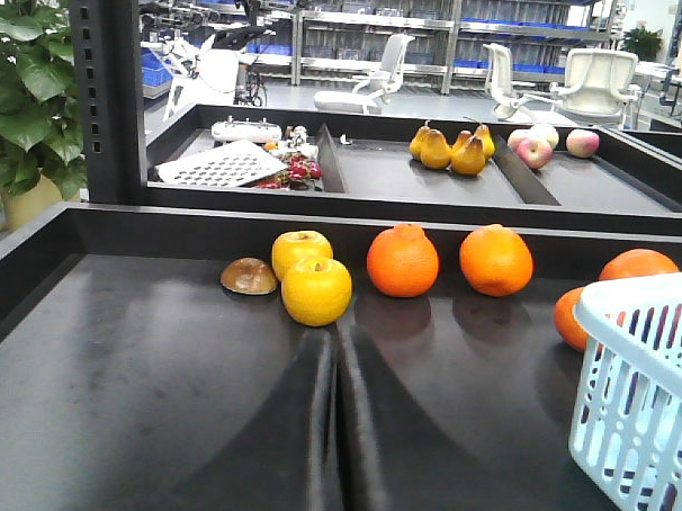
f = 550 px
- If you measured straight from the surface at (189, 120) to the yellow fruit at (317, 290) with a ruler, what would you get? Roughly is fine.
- 90 cm.
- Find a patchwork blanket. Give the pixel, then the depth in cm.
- No patchwork blanket visible.
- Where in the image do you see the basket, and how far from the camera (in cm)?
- (642, 397), 40 cm
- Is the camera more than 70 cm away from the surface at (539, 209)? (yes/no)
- Yes.
